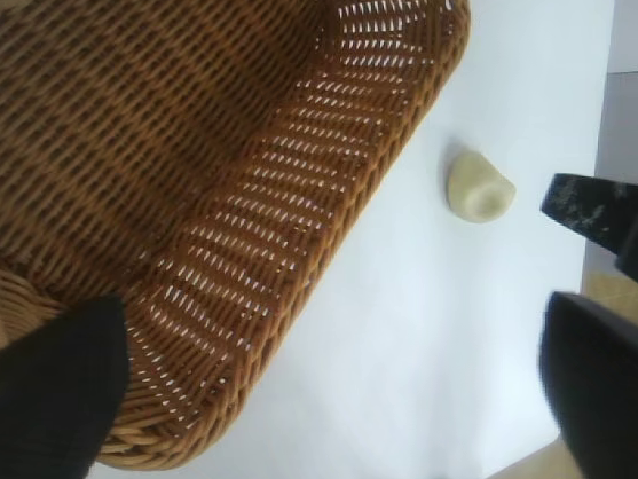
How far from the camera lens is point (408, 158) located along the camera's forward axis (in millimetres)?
447

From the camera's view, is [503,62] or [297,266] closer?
[297,266]

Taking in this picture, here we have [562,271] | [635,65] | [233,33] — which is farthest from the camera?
[635,65]

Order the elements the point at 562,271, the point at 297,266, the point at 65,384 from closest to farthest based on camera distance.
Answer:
the point at 65,384 → the point at 297,266 → the point at 562,271

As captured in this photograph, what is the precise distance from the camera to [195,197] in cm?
30.9

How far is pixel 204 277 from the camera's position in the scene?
28.6cm

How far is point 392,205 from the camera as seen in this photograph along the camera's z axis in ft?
1.46

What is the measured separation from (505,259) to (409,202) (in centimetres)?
16.3

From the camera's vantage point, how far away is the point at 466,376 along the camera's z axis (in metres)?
0.55

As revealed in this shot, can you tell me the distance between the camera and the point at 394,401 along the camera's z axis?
48.3 cm

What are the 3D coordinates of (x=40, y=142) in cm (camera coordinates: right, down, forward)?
(-11.6, -4.1, 25.1)

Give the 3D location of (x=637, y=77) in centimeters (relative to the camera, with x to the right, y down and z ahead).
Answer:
(49.3, -25.1, 89.5)

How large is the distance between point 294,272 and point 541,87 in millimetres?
407

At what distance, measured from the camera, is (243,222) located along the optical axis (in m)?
0.30

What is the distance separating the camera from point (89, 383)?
0.11 meters

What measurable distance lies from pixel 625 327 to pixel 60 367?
95 millimetres

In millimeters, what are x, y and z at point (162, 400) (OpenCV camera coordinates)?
(-62, 64, 242)

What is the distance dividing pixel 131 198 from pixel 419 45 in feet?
0.58

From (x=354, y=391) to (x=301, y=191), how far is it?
20.9 cm

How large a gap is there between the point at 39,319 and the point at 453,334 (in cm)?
36.7

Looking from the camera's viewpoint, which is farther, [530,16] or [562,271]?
[562,271]

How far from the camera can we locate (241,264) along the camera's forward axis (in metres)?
0.28

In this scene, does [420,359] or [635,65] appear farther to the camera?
[635,65]
